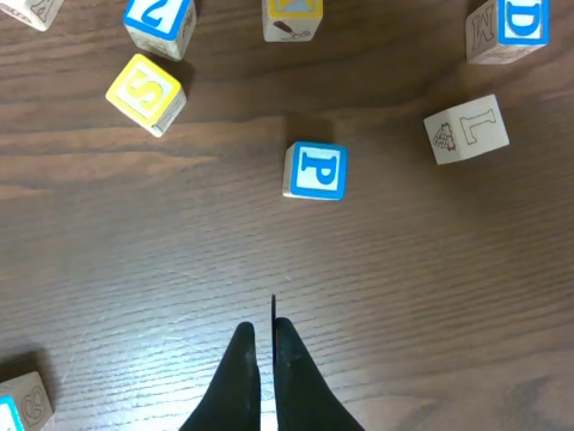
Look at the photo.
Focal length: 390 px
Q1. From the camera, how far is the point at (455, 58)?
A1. 256 mm

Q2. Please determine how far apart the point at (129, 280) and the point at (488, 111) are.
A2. 230 mm

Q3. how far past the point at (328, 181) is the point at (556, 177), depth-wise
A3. 56 mm

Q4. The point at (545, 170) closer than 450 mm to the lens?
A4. yes

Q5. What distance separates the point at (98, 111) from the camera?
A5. 222 mm

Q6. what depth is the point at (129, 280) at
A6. 227 mm

